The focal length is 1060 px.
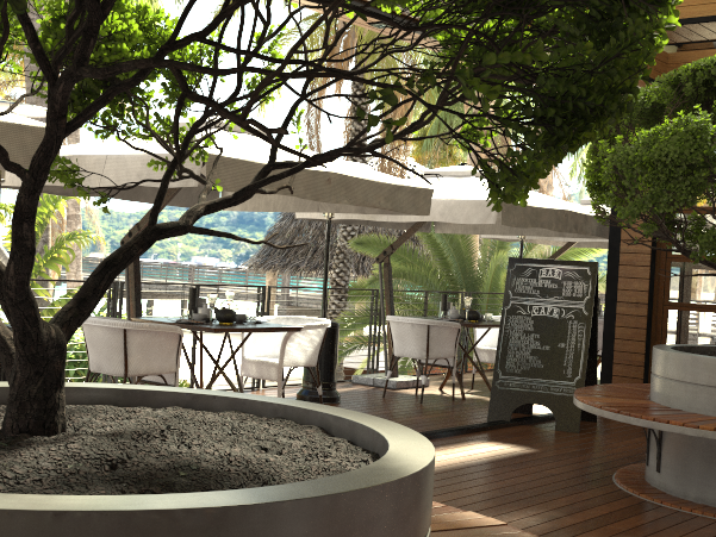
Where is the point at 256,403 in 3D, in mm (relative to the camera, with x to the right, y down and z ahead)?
(-294, 390, 3066)

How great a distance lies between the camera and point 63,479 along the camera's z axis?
1985 millimetres

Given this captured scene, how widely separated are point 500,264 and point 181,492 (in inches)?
535

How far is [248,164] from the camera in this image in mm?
6613

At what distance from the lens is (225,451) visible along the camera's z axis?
7.56 feet

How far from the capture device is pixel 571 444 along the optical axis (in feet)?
25.9

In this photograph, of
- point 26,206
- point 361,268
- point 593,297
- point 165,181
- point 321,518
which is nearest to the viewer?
point 321,518

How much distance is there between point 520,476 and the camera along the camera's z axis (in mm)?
6545

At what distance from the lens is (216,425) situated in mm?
2693

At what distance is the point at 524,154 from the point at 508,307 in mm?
7130

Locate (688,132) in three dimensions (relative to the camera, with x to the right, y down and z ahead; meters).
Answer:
(1.71, -0.70, 5.45)

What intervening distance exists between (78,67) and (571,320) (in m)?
7.33

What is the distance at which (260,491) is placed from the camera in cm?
188

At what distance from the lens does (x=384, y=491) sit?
2.02m

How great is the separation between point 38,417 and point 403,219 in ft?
24.4

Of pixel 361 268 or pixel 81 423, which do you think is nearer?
pixel 81 423

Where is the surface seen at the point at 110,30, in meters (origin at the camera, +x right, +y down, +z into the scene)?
(-0.79, -0.76, 3.37)

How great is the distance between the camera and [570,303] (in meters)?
8.82

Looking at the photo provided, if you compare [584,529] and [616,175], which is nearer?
[584,529]

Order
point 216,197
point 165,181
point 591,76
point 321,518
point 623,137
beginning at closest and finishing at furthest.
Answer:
1. point 321,518
2. point 591,76
3. point 165,181
4. point 623,137
5. point 216,197

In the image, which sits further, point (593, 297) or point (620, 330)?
point (620, 330)

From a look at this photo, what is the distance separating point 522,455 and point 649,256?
3.33m

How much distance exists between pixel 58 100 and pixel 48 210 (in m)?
12.6
